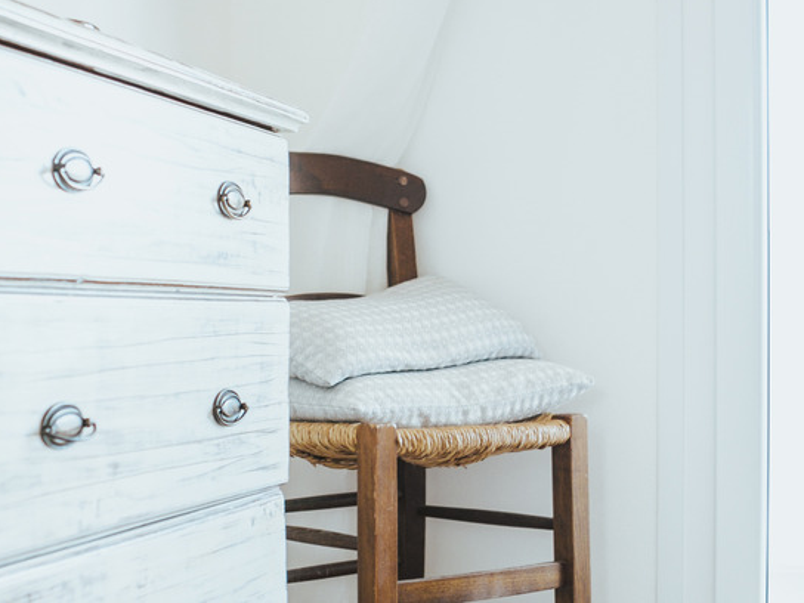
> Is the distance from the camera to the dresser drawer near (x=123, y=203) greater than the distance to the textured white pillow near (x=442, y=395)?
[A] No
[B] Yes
A
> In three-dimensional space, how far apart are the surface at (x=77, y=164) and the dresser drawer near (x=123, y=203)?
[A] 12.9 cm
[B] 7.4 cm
B
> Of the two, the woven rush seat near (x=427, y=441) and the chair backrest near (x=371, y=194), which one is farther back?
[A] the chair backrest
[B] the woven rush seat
A
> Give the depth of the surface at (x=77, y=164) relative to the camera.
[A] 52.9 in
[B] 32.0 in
A
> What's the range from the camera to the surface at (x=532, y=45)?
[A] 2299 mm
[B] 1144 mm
A
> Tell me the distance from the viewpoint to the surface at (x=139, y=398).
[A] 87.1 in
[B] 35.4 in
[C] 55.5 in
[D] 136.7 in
C
